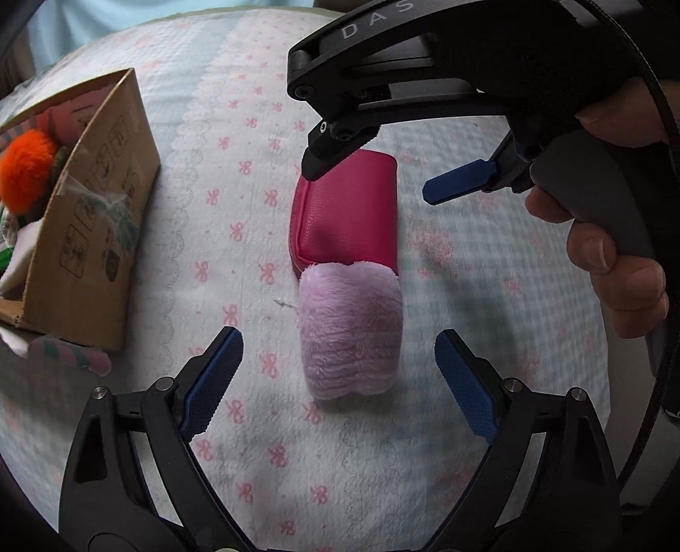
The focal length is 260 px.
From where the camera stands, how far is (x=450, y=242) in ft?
0.674

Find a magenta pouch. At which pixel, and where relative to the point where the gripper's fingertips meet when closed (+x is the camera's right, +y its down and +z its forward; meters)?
(349, 217), offset (0.005, -0.058, 0.015)

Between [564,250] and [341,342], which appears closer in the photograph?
[341,342]

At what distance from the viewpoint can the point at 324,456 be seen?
12.4 centimetres

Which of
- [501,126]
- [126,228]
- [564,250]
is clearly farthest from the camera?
[501,126]

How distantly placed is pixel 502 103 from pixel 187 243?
0.624 ft

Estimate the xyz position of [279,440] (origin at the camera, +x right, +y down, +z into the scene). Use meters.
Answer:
(-0.036, 0.105, 0.123)

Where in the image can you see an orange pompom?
(26, 174)

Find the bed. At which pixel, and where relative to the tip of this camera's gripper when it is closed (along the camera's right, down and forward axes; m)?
[489, 263], offset (0.133, -0.031, 0.076)

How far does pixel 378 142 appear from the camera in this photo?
0.768 feet

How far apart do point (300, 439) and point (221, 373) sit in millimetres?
77

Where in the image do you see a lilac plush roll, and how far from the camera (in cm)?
(351, 329), 10.8 cm

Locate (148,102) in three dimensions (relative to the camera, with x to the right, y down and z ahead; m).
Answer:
(-0.220, -0.180, 0.198)

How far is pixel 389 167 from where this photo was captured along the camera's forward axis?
6.75 inches

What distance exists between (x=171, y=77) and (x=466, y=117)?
16.12 inches

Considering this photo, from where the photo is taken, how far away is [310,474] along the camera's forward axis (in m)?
0.117

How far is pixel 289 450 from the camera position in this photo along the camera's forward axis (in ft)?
0.399

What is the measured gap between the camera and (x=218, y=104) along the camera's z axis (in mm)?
214

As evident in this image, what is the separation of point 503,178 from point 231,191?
181mm

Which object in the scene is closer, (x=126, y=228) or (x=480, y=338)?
(x=126, y=228)

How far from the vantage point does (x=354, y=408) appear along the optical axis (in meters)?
0.140
